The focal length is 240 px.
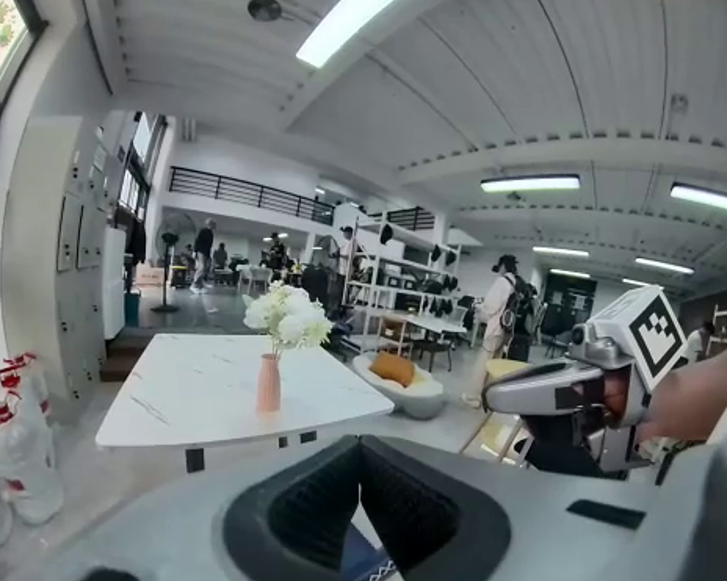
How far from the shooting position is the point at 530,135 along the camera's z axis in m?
1.981

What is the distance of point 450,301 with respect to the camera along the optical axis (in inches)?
159.97

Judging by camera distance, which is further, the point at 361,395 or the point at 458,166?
the point at 458,166

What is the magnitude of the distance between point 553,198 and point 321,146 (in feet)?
11.204

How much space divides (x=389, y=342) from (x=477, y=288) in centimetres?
268.5

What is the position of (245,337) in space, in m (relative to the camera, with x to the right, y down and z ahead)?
(-0.534, 0.205, 0.979)

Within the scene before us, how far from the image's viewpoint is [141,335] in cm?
181.8

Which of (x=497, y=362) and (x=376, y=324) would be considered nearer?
(x=497, y=362)

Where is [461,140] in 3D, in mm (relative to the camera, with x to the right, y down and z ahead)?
(1129, -1763, 2450)

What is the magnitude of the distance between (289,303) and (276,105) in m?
2.908

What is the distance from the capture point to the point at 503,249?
448.4 centimetres

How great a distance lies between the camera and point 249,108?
2111mm

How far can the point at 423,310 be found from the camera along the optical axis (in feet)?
12.844

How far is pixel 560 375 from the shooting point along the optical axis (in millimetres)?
156

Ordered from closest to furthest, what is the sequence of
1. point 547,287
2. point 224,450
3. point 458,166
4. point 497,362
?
point 224,450, point 497,362, point 458,166, point 547,287

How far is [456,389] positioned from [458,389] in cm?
2.5

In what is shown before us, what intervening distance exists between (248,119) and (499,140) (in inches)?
106.92

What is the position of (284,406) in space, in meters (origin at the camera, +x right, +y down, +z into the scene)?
(-0.193, 0.281, 0.514)

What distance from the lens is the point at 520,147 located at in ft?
7.136

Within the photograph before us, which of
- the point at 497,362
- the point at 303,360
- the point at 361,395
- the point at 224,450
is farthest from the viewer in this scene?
the point at 497,362

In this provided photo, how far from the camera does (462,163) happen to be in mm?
2759

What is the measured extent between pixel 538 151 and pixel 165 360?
10.975 feet

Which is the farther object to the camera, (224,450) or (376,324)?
(376,324)
